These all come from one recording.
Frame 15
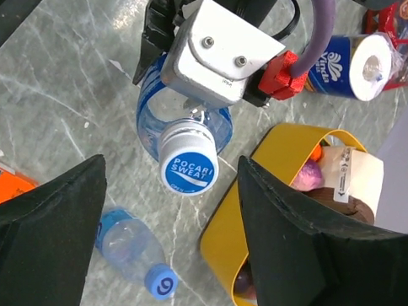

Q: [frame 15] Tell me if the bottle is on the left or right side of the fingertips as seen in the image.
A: left
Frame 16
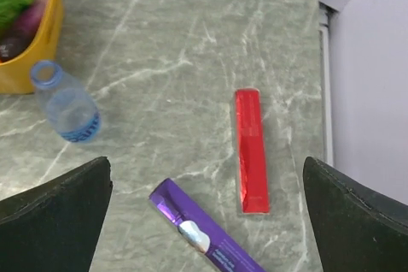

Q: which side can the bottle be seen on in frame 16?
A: left
